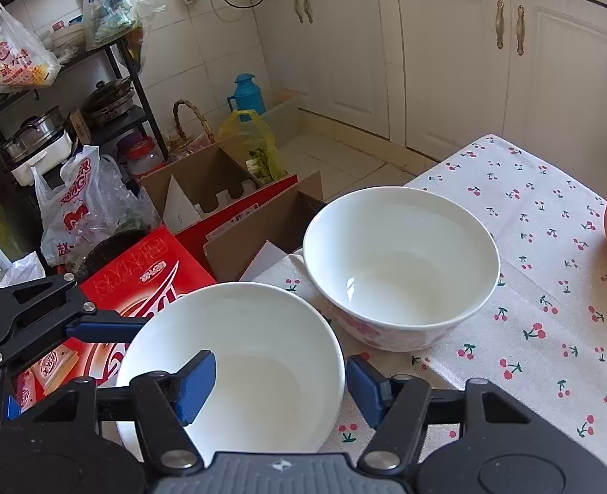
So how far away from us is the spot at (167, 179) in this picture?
Around 35.4 in.
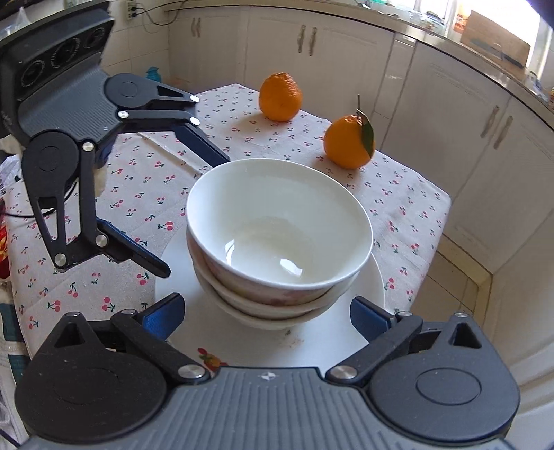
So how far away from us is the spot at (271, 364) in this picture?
Around 7.1 in.
